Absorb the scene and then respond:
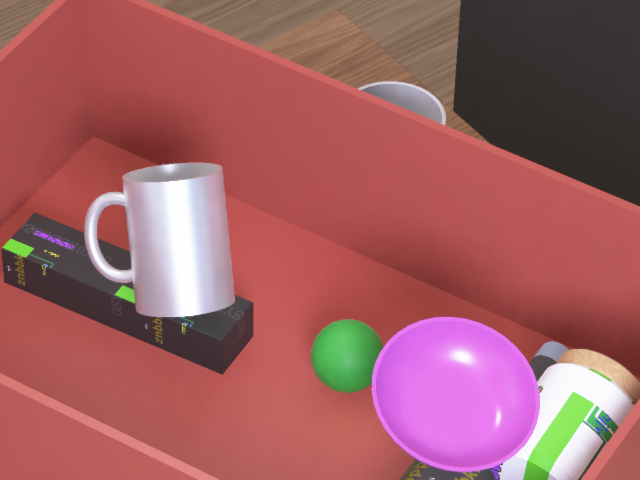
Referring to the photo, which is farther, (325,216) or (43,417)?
(325,216)

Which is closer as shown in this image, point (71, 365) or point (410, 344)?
point (410, 344)

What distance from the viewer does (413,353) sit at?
2.013 meters

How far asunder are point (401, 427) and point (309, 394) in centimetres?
20.4

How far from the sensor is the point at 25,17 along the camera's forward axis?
12.250 feet

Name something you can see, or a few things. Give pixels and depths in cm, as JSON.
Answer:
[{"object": "ball", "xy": [346, 355], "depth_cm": 214.3}, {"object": "box", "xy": [83, 290], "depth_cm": 221.4}]

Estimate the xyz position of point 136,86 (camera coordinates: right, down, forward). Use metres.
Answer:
(-0.151, -0.126, 2.317)

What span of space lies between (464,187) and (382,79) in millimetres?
299

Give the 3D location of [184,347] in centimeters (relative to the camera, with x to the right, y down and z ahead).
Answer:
(-10.6, 8.4, 219.5)

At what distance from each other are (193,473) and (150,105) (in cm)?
50.3

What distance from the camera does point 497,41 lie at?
2618mm

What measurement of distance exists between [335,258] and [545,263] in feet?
0.642

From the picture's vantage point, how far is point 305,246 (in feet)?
7.538

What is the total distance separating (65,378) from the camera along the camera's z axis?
7.177ft

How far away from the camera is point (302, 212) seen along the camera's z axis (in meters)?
2.300

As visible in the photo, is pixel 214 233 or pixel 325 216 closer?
pixel 214 233

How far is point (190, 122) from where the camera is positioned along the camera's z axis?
230.7cm

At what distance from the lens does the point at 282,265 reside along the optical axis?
89.81 inches
